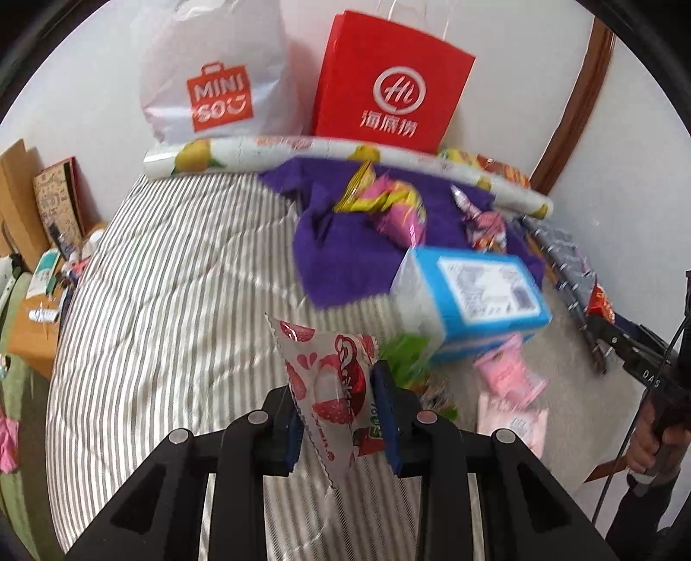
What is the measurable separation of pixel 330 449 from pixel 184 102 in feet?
1.40

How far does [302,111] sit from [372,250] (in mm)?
278

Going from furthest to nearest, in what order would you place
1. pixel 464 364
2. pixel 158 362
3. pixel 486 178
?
1. pixel 486 178
2. pixel 464 364
3. pixel 158 362

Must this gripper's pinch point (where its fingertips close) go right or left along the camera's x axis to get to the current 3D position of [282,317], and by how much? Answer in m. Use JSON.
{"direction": "left", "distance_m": 0.049}

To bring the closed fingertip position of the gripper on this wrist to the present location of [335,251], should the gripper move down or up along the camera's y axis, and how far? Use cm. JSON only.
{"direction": "up", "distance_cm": 7.6}

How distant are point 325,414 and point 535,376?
0.23 meters

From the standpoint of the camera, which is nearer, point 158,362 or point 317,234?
point 158,362

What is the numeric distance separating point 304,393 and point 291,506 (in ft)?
0.39

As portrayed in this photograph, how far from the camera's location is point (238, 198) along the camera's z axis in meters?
0.31

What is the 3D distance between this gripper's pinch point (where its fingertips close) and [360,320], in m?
0.11

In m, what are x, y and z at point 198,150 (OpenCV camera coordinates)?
(-0.195, -0.204, 0.283)

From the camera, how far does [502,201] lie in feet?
1.52

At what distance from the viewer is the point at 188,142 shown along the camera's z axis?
285mm

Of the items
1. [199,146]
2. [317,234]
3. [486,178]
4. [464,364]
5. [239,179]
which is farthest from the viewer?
[486,178]

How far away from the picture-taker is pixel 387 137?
38.7cm

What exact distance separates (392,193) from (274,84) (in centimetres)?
22.8

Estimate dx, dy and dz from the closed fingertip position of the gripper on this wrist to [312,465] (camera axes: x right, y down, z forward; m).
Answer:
(-0.020, 0.078, 0.025)

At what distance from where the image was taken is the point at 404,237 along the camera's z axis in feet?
0.86

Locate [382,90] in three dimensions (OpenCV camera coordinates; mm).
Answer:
(64, -323, 311)

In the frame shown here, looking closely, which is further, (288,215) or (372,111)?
(372,111)

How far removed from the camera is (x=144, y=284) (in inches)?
8.12

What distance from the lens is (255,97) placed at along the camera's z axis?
269 mm

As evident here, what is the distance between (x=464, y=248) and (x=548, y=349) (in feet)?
0.60

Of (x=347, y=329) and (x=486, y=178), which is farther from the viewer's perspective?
(x=486, y=178)

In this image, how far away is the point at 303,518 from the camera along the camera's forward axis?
13.1 centimetres

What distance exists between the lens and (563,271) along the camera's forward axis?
1.120ft

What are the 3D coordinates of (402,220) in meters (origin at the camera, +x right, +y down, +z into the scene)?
(0.064, -0.082, 0.262)
